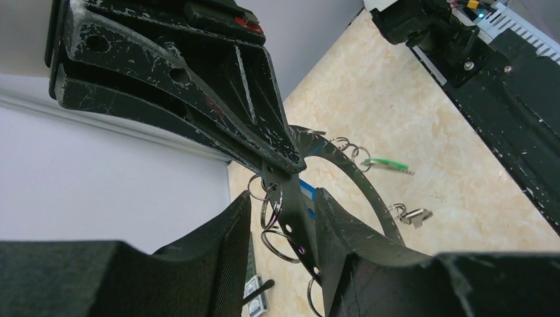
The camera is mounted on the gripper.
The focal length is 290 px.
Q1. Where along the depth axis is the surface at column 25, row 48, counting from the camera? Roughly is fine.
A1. Around 128 mm

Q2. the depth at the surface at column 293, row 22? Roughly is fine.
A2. Around 742 mm

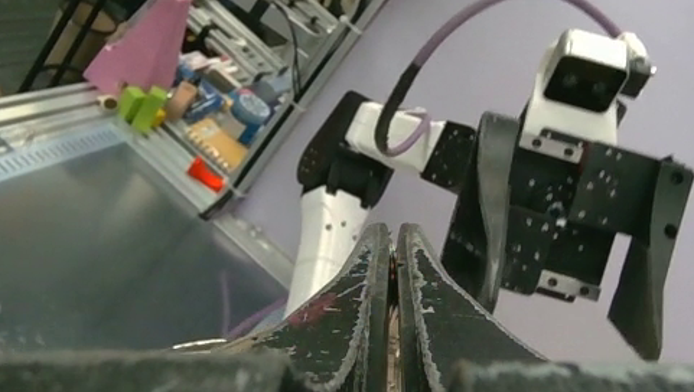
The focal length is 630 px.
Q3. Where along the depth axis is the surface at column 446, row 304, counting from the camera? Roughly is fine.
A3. Around 97 mm

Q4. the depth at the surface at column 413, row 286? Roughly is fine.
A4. Around 105 mm

